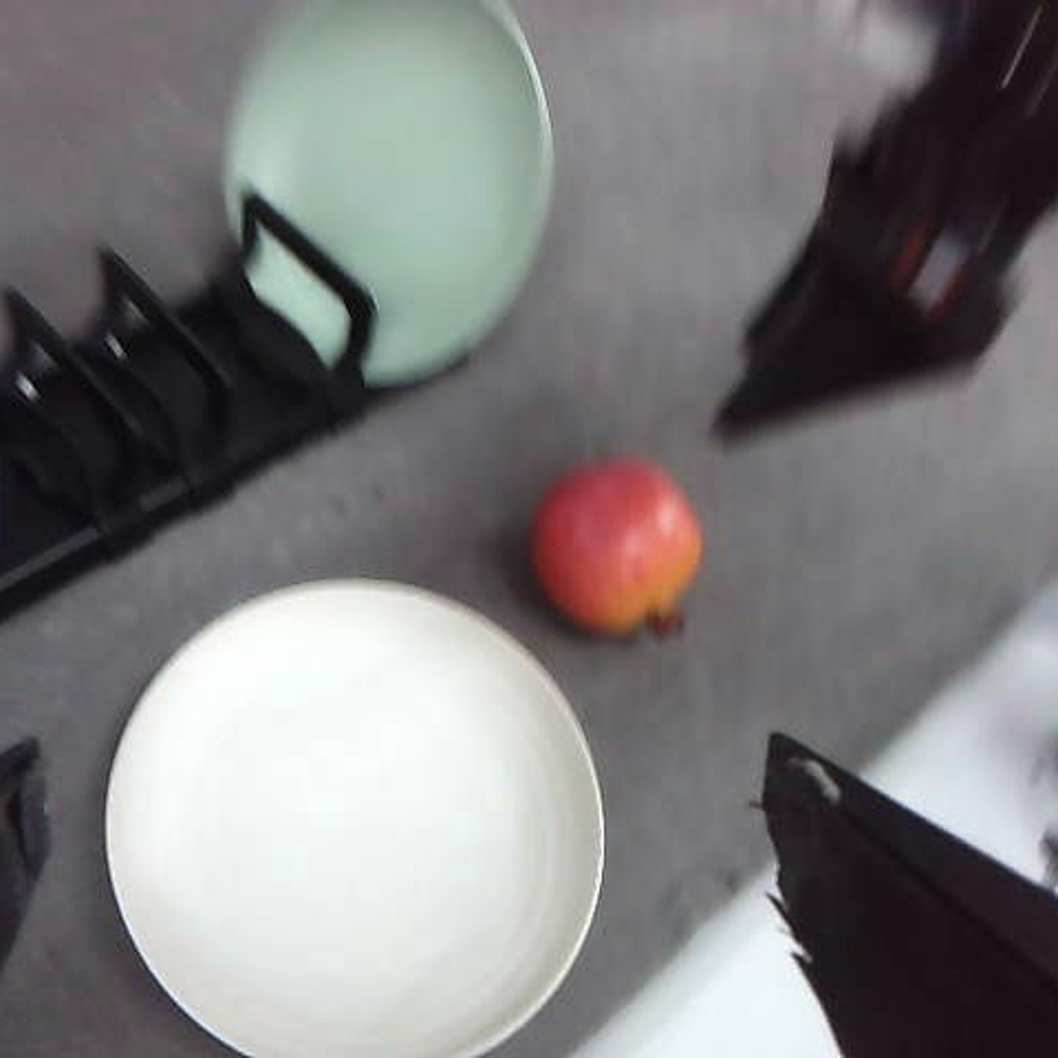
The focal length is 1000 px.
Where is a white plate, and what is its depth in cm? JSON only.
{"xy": [358, 825], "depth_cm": 43.0}
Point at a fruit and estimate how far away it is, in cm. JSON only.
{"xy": [616, 538], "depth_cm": 46.1}
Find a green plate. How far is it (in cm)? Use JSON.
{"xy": [391, 122], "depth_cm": 54.7}
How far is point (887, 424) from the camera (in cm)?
62.1
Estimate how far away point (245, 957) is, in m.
0.39
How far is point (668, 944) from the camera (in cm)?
42.5
